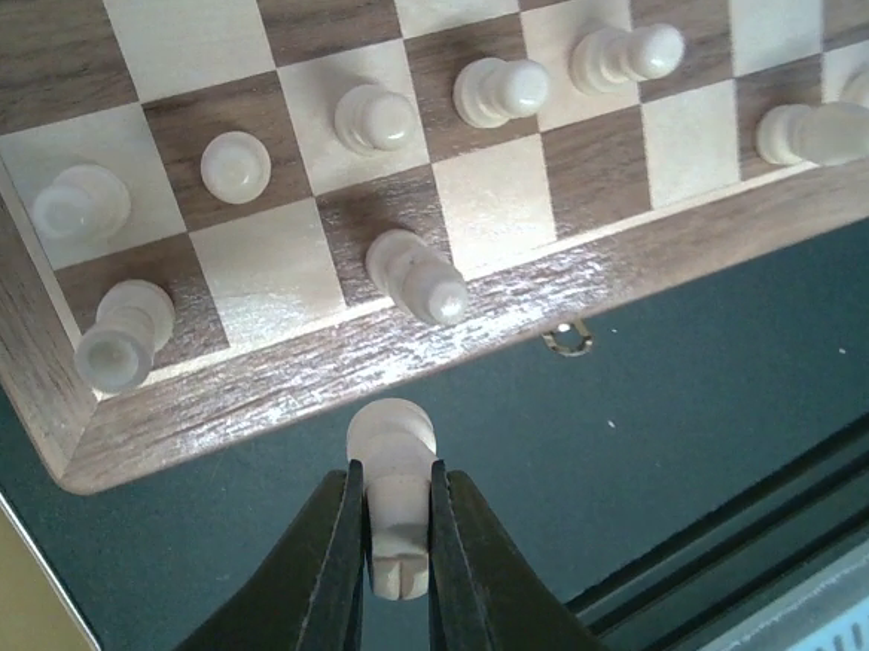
required lateral move for the board located at (113, 52) = Left.
approach-axis distance from fingertips to the board located at (113, 52) = 5.9 cm.
required vertical fingertip shift to the board located at (113, 52), wrist frame = Up by 6.5 cm.
